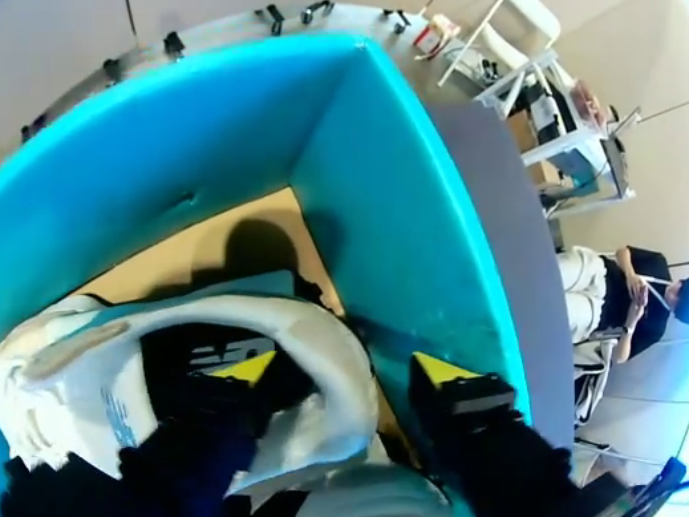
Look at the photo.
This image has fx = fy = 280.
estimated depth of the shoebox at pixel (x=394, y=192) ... 4 inches
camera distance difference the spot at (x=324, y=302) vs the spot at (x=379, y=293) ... 2 inches
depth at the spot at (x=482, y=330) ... 3 inches
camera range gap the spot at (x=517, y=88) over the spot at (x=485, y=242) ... 29 inches
